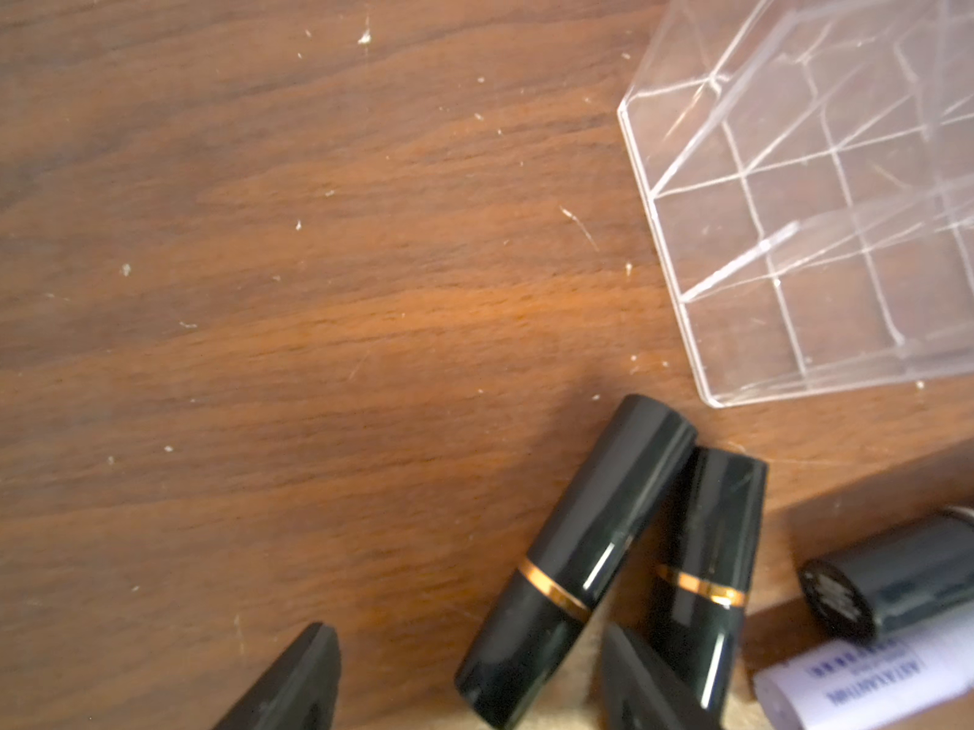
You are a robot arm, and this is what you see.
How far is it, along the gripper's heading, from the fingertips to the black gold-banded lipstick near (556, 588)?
0.005 m
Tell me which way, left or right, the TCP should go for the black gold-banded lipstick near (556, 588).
right
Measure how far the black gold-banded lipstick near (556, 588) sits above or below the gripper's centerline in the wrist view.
up by 0.007 m
